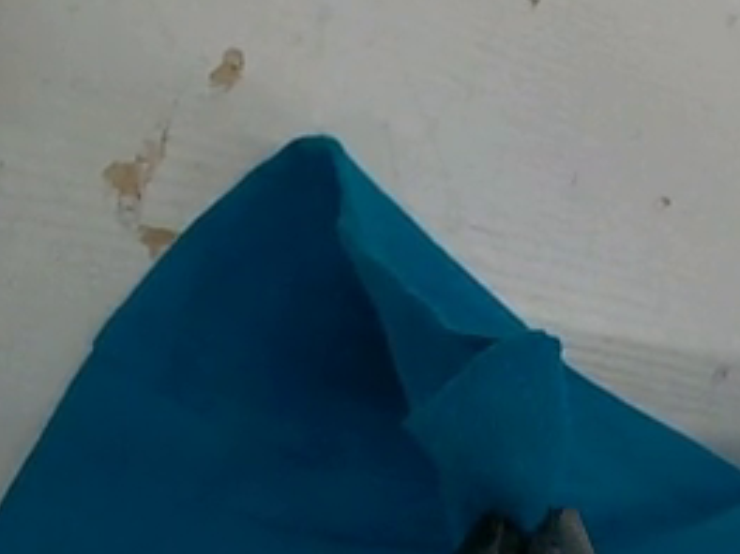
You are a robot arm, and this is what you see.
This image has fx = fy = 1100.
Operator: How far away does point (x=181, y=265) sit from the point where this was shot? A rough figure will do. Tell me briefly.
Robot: Around 0.23 m.
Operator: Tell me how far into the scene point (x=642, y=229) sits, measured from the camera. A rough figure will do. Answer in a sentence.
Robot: That's 0.26 m.
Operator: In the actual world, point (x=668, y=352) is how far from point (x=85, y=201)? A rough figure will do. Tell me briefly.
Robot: roughly 0.13 m
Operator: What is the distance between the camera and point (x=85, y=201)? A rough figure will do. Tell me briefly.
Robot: 0.23 m.
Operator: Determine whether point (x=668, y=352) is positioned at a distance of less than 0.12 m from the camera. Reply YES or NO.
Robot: NO
